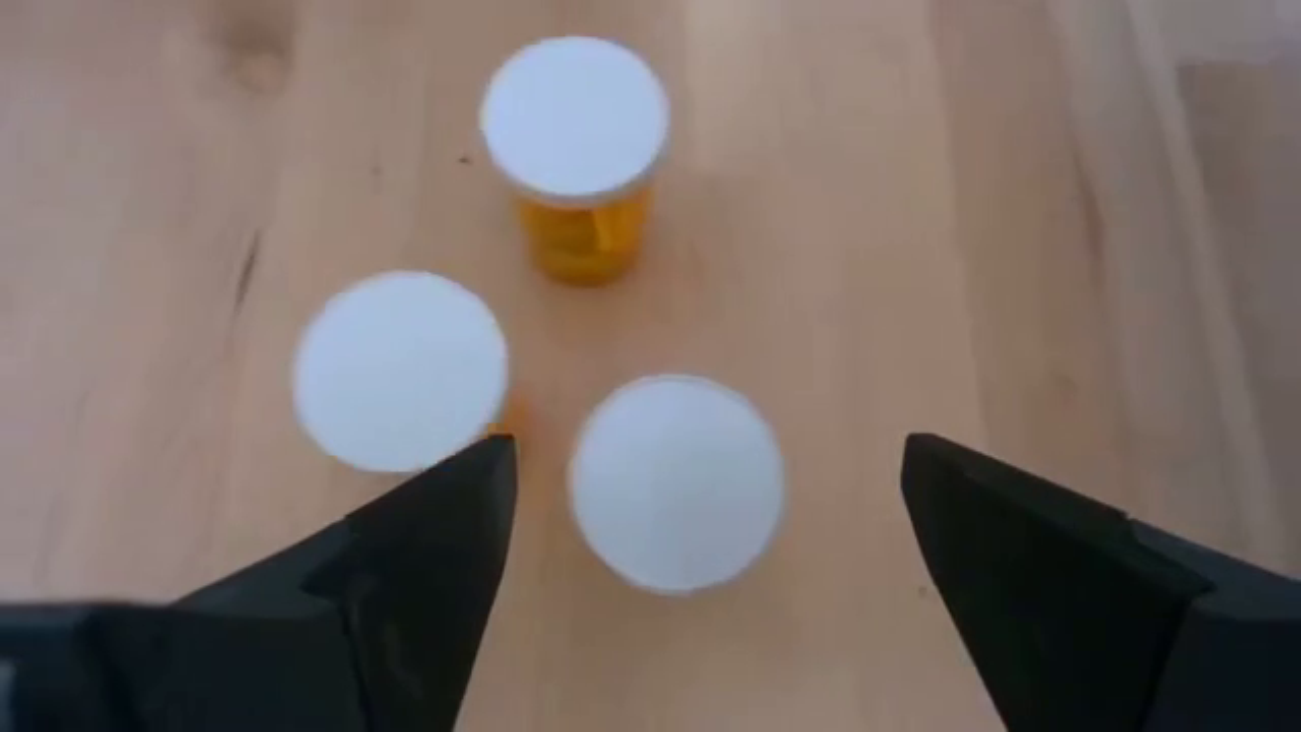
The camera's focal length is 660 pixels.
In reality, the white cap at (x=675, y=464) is 44 millimeters wide.
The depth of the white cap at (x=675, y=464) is 138 millimeters.
